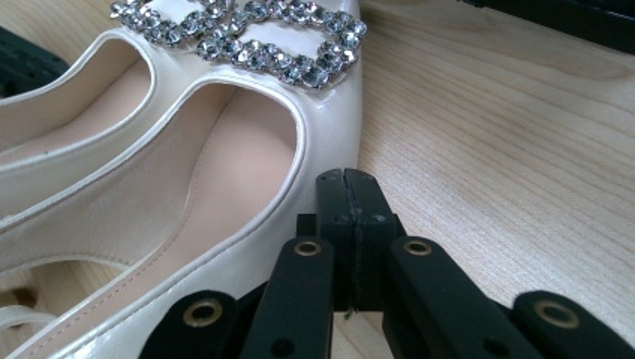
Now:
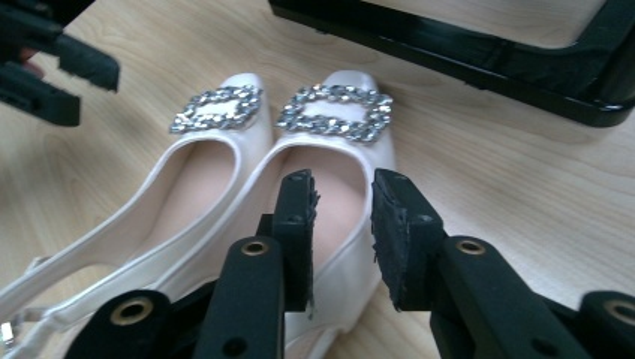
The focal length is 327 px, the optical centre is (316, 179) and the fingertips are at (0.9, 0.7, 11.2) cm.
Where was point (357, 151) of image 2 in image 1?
[292, 99]
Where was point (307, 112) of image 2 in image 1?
[245, 37]
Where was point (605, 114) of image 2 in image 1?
out of view
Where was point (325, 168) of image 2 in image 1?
[253, 116]
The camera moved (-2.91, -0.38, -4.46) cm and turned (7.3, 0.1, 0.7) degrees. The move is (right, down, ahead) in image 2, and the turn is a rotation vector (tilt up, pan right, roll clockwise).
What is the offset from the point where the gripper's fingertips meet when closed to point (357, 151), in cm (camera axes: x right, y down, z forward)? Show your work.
Match in image 1: (292, 99)
Lens distortion: small
Corrected for the turn = (292, 99) rotated by (-7.3, -0.1, -0.7) degrees = (291, 142)
Disparity in x = 291 - 357 = -66 px
Pixels from centre = 291 - 316 = -25 px
Depth = (focal length * move right - pixels from centre * move ahead) / disparity = (327 * (-2.91) - (-25) * (-4.46)) / (-66) = (-951.57 - 111.5) / (-66) = -1063.07 / (-66) = 16.1 cm
Right of the camera = (x - centre x) * depth / focal length = (357 - 316) * 16.1 / 327 = 2.0 cm
Down from the camera = (y - centre y) * depth / focal length = (151 - 179) * 16.1 / 327 = -1.4 cm
From the fingertips = (right, down, depth) - fingertips = (2.0, -1.4, 16.1) - (0.9, 0.7, 11.2) = (1.1, -2.1, 4.9) cm
Is that point where the fingertips would close? no
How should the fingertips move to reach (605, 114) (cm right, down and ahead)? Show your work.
Match in image 1: out of view, so can't triangulate
Depth ≈ 15.8 cm
Right of the camera = (x - centre x) * depth / focal length = (605 - 316) * 15.8 / 327 = 14.0 cm
Down from the camera = (y - centre y) * depth / focal length = (114 - 179) * 15.8 / 327 = -3.1 cm
From the fingertips = (right, down, depth) - fingertips = (14.0, -3.1, 15.8) - (0.9, 0.7, 11.2) = (13.1, -3.8, 4.6) cm
Is that point where the fingertips would close? no
